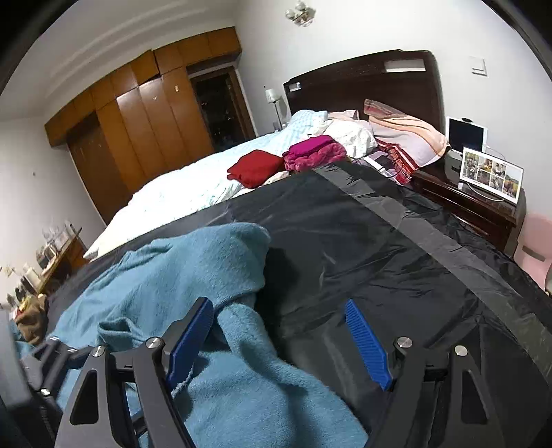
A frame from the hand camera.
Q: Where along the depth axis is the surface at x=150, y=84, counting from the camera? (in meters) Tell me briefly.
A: Around 2.02 metres.
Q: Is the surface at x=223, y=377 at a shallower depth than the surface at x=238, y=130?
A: yes
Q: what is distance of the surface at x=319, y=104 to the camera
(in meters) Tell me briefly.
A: 1.60 metres or so.
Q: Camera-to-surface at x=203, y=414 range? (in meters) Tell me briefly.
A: 0.12 metres or so.
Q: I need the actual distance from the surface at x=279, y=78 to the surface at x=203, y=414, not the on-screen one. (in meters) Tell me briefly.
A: Around 2.76 metres.
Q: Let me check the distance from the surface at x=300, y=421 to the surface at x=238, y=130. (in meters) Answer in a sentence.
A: That's roughly 4.44 metres.
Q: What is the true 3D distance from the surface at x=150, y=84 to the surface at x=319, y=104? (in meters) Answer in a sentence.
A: I'd say 2.52 metres.
